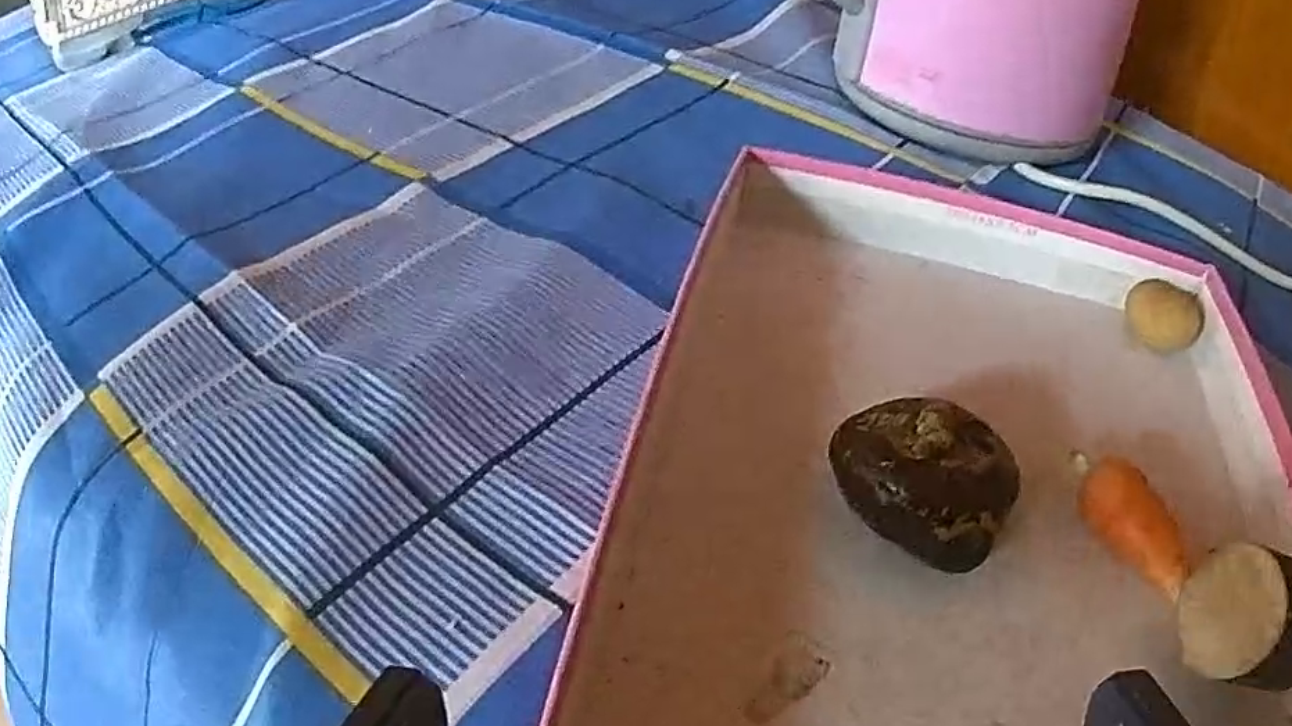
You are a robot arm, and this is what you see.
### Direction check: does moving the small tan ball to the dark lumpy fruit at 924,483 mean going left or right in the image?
Left

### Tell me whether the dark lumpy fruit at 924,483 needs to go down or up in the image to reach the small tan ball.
Up

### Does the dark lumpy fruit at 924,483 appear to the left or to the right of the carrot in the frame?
Left

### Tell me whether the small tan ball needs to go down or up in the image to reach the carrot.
Down

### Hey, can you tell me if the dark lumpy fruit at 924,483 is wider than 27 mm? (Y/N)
Y

